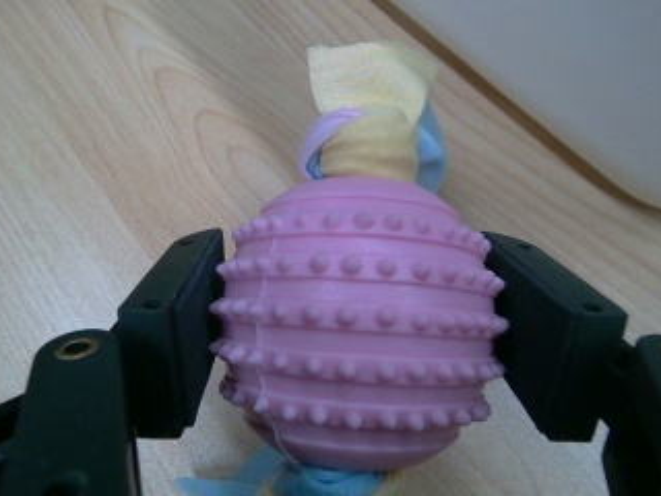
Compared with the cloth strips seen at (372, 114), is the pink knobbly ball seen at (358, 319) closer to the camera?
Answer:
yes
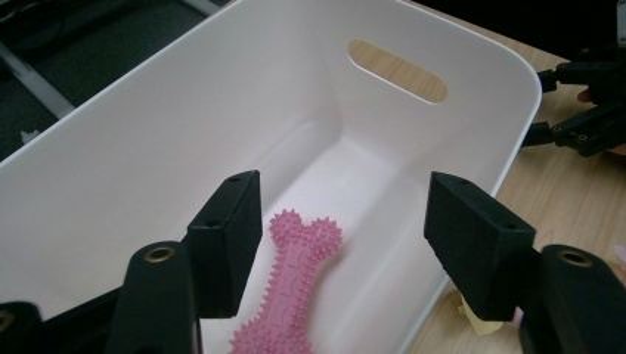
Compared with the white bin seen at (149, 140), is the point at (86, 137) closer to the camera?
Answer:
yes
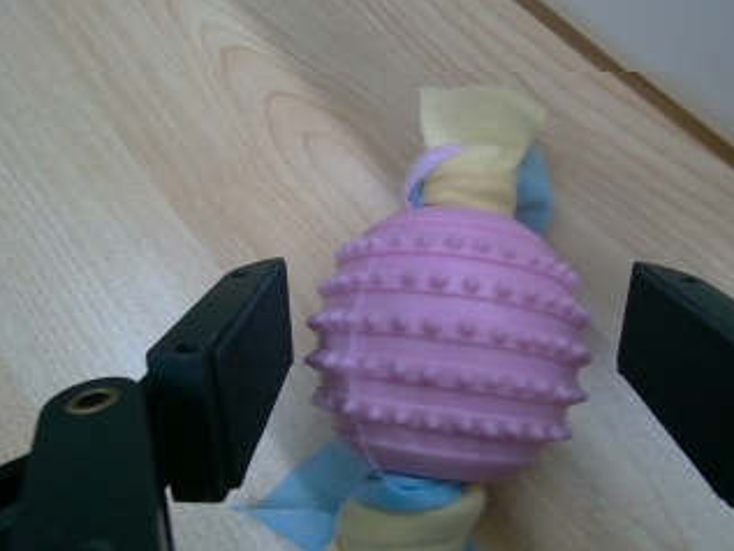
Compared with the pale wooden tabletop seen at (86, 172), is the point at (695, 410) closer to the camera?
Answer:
yes
